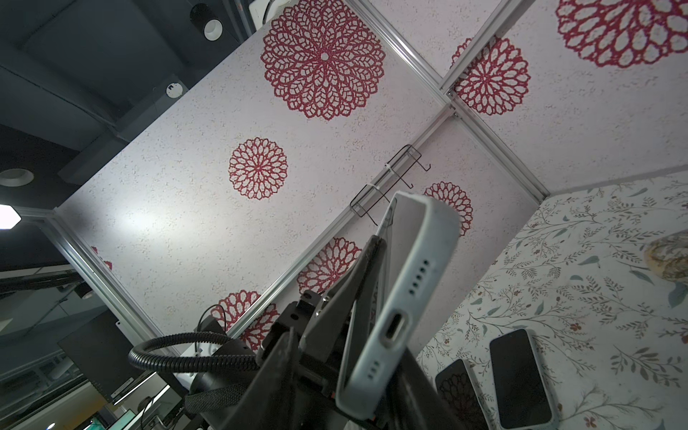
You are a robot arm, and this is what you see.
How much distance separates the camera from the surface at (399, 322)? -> 7.0cm
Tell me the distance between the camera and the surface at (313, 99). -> 72.8cm
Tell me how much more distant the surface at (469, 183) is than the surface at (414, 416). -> 67.3cm
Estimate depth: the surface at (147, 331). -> 60.8cm
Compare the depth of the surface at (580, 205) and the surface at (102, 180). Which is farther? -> the surface at (102, 180)
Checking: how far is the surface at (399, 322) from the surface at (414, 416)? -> 2.0cm
